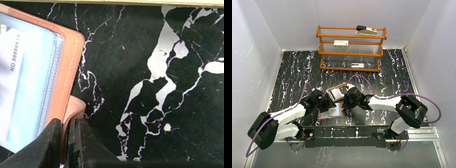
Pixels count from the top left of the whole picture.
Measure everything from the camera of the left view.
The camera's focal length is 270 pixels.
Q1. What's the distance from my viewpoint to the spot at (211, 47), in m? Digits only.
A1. 0.136

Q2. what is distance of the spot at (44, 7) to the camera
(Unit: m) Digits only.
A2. 0.167

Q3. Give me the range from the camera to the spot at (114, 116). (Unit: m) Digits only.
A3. 0.164

